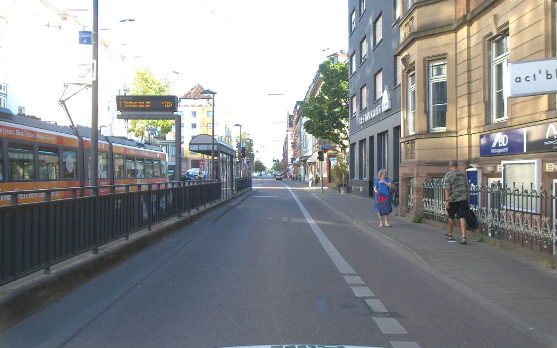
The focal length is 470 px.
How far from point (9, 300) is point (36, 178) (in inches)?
473

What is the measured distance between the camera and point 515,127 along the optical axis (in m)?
10.8

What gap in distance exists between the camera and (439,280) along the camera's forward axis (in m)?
7.15

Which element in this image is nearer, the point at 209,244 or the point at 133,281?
the point at 133,281

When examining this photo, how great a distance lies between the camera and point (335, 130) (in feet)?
155

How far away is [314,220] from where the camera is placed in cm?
1582

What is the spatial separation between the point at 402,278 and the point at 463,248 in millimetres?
2673

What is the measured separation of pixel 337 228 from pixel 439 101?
7.23m

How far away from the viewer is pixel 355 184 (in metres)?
34.0

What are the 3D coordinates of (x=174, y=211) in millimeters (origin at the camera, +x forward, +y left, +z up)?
(11595, 2680, -945)

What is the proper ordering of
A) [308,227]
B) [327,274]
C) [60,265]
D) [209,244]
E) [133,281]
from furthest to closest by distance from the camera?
1. [308,227]
2. [209,244]
3. [327,274]
4. [133,281]
5. [60,265]

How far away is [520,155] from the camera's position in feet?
34.6

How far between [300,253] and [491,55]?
290 inches

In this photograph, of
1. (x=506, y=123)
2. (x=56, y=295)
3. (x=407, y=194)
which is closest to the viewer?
(x=56, y=295)

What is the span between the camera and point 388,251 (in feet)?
32.2

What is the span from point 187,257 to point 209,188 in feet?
28.2

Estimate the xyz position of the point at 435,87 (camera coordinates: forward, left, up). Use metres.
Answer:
(16.88, -5.51, 2.87)

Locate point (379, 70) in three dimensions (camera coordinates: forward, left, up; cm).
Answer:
(2471, -509, 506)

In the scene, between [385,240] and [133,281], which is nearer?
[133,281]

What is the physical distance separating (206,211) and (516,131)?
9.53 m

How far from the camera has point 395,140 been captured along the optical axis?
21099mm

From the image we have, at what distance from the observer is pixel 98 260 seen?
22.1 ft

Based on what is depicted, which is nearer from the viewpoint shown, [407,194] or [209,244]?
[209,244]
